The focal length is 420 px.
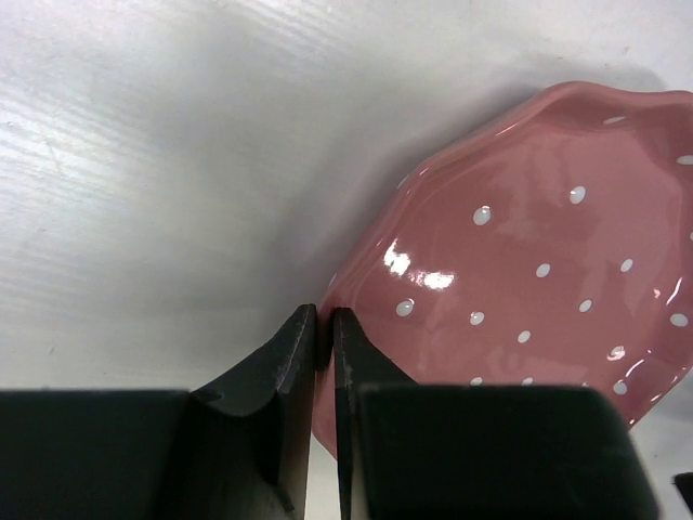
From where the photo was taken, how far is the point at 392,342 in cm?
16.3

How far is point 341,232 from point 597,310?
12.3 cm

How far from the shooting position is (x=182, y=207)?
12.8 cm

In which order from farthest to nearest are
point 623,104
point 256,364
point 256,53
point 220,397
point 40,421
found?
point 623,104, point 256,53, point 256,364, point 220,397, point 40,421

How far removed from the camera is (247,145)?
126mm

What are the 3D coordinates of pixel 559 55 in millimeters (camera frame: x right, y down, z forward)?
(73, -71, 141)

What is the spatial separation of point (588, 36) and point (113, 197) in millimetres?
161

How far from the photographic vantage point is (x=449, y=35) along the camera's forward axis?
5.03 inches

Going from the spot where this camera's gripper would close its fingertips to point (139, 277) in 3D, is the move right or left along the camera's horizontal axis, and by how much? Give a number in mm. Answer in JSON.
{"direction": "left", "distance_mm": 59}

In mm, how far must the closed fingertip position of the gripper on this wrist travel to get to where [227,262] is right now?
38

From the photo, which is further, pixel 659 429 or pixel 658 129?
pixel 659 429

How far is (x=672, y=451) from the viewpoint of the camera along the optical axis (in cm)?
29.7

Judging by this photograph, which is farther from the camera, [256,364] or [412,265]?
[412,265]

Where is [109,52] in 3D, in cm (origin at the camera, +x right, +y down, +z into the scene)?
(-5.9, -5.4, 10.6)

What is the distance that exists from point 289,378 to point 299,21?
9.4 centimetres

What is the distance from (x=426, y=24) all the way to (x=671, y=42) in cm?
9.8

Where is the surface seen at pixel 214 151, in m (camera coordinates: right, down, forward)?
(-0.037, -0.034, 0.124)

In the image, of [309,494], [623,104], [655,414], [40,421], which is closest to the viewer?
[40,421]

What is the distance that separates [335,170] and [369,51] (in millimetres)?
36

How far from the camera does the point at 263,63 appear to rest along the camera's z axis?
117mm

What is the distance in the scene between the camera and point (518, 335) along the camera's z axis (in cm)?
17.8

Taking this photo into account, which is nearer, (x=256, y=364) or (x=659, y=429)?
(x=256, y=364)

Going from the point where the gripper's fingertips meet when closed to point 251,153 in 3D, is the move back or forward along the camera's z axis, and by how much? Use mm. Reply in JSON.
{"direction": "back", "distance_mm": 22}

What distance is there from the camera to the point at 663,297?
193mm

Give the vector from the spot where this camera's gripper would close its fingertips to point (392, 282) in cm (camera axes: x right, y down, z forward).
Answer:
(2.3, -1.2, 0.0)

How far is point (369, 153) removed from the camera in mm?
137

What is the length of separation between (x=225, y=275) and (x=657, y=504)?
0.424ft
